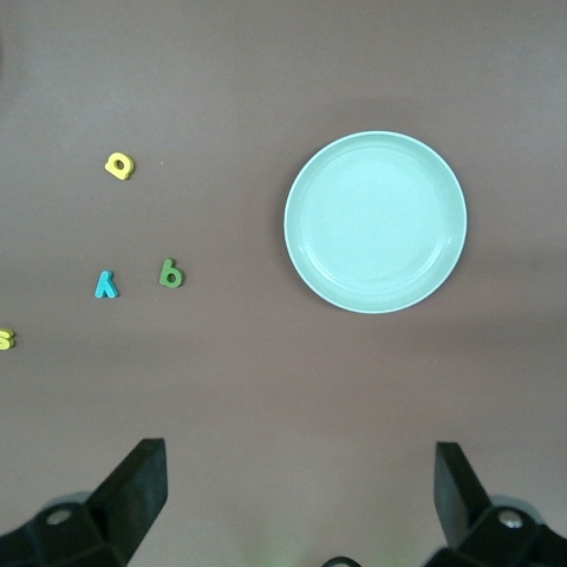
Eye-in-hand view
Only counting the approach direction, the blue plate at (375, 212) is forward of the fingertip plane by 0.363 m.
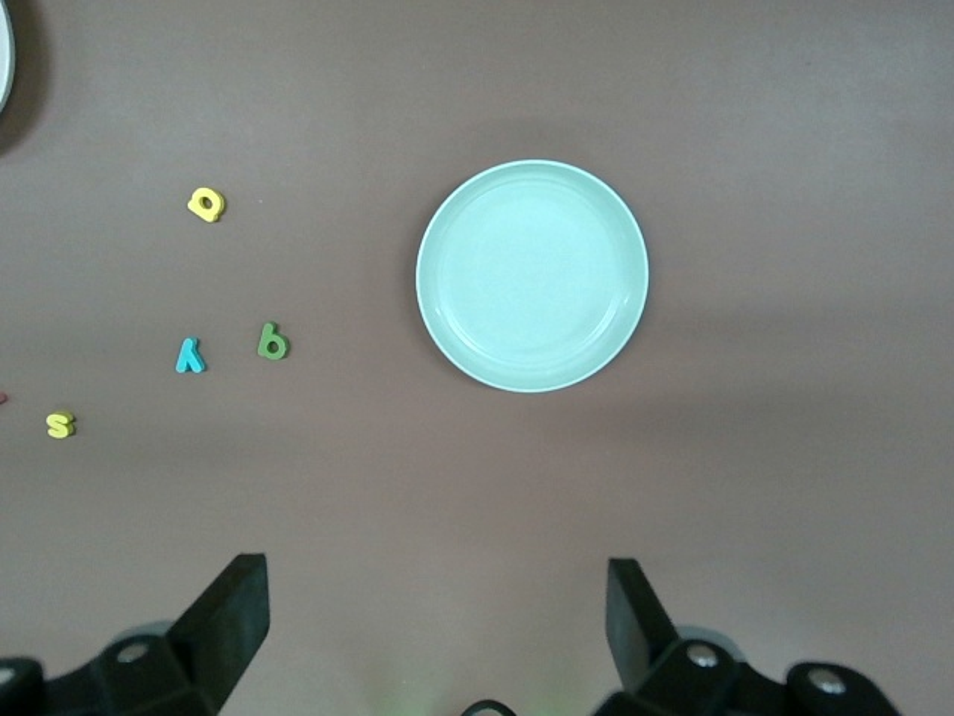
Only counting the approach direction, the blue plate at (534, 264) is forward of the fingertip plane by 0.360 m.
